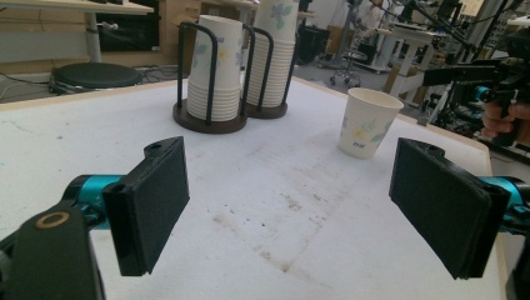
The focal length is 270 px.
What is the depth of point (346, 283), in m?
0.20
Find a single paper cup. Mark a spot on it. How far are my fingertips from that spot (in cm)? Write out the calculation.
Where the fingertips would meet: pixel (288, 167), depth ≈ 11.4 cm
Single paper cup: pixel (368, 123), depth ≈ 34.5 cm
Forward = object depth - fingertip depth = 34.5 - 11.4 = 23.1 cm
Right of the fingertips ≈ 12.2 cm
Down from the fingertips ≈ -4.2 cm
Distance = sqrt(forward^2 + right^2 + down^2) = sqrt(23.1^2 + 12.2^2 + (-4.2)^2) = 26.5 cm
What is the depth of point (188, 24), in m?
0.32
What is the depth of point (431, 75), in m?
0.38
